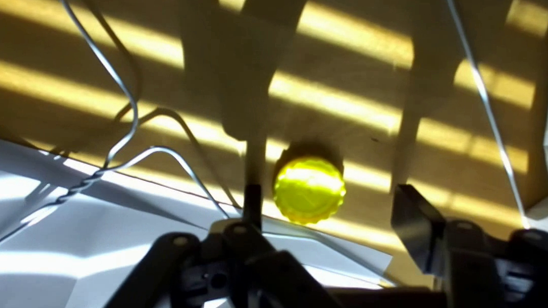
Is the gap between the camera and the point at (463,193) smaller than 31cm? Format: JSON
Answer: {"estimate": true}
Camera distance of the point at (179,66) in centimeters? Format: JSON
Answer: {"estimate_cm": 14.4}
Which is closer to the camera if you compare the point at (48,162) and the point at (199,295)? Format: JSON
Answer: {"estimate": "point at (199,295)"}
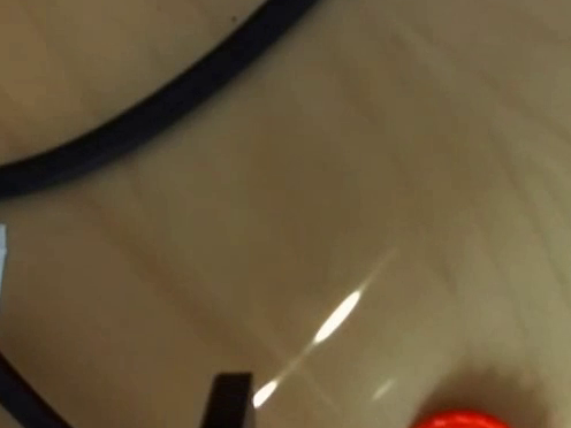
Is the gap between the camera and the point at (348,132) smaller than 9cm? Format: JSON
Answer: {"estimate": false}
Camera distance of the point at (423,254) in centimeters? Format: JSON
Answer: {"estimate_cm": 18.2}
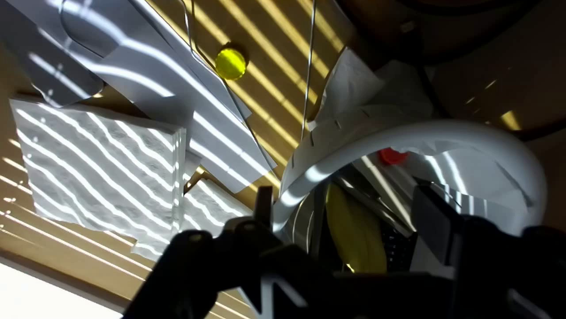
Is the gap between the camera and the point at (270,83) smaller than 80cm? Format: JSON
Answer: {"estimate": true}
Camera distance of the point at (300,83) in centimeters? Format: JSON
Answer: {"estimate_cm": 36.2}
